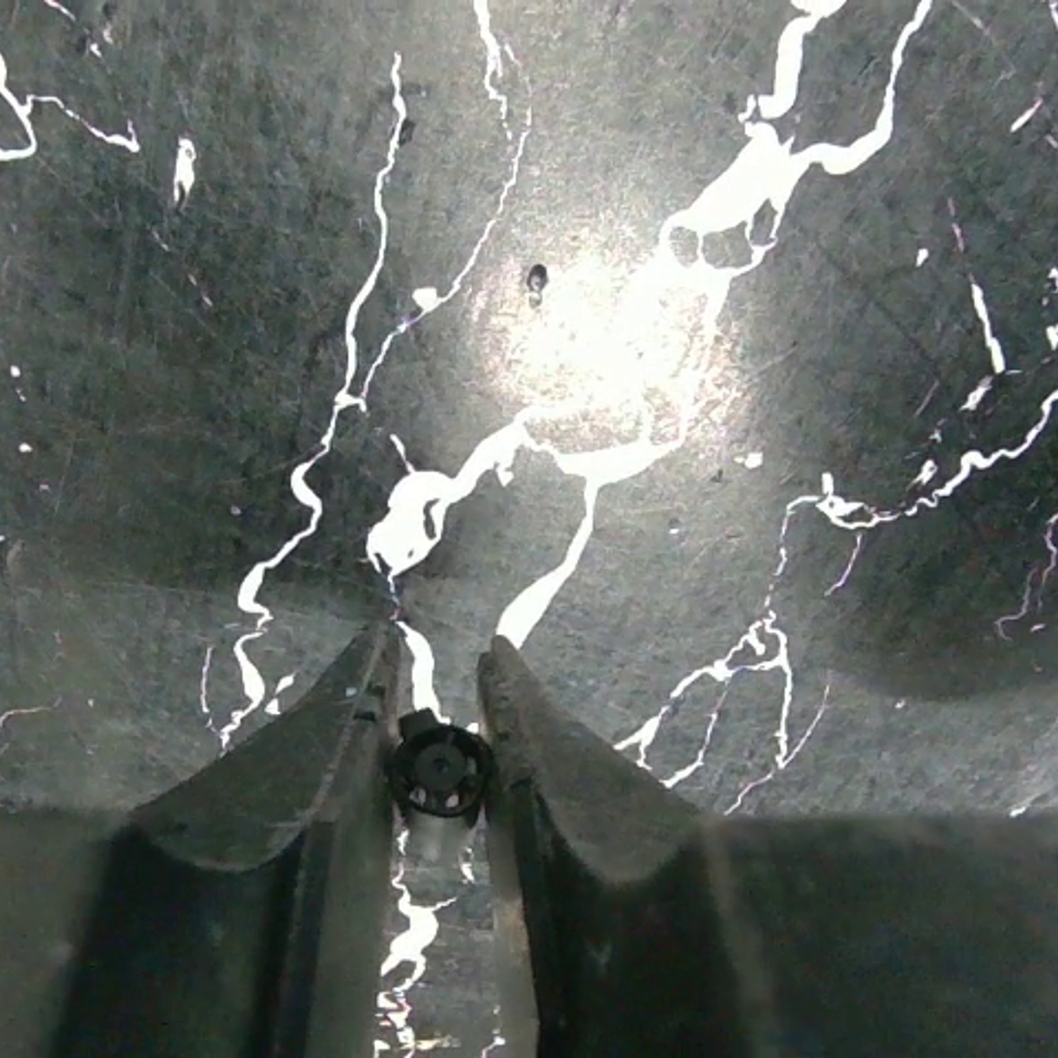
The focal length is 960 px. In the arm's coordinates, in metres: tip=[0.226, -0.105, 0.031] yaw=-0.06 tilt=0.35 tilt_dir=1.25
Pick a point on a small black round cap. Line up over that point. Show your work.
Small black round cap: pixel (437, 763)
Going straight down, the gripper lands at: (426, 588)
Gap right in the picture ≈ -0.003 m
Gap up in the picture ≈ 0.010 m (as if seen from straight overhead; perspective puts the point's pixel below the landing spot)
Picture right, in the arm's axes = (cos(yaw), sin(yaw)) = (cos(-0.06), sin(-0.06)) = (0.998, -0.060)
Picture up, in the arm's axes = (-sin(yaw), cos(yaw)) = (0.060, 0.998)
Move = gap right × picture right + gap up × picture up = -0.003 × (0.998, -0.060) + 0.010 × (0.060, 0.998) = (-0.002, 0.010) m
Goal = tip + move = (0.226, -0.105) + (-0.002, 0.010) = (0.224, -0.095) m
Length of the move = √((-0.002)² + 0.010²) = 0.010 m
Already lined up (within 0.02 m)? 0.010 < 0.02, so yes
